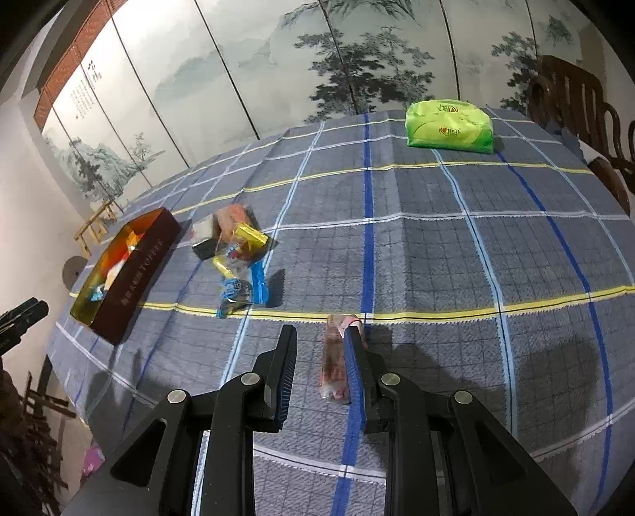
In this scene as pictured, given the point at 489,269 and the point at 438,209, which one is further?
the point at 438,209

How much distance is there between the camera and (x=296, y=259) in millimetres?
235

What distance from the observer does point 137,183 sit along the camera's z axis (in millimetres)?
1368

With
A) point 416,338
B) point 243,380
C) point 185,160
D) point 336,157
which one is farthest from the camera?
point 185,160

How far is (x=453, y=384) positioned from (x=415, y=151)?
312 millimetres

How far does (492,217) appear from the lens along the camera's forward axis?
0.641ft

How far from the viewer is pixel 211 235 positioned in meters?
0.270

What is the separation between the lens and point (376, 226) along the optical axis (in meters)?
0.232

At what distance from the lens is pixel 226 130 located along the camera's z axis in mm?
1030

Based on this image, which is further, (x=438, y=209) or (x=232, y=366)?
(x=438, y=209)

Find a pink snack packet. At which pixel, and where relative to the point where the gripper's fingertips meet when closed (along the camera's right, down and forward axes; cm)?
(335, 357), offset (0.8, 1.3, 0.1)

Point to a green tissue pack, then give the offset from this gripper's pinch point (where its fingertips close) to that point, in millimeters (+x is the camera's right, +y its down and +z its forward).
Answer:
(451, 127), offset (184, -235, 135)

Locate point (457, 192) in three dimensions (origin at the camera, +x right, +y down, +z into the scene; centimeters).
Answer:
(15.5, -8.5, 23.1)

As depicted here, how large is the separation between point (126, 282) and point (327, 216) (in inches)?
11.40

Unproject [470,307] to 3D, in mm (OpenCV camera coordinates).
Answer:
(110, 28, 152)

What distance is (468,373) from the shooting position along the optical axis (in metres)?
0.125

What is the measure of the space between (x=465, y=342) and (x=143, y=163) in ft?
6.045

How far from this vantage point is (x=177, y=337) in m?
0.216

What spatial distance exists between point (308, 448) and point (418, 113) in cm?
40.9
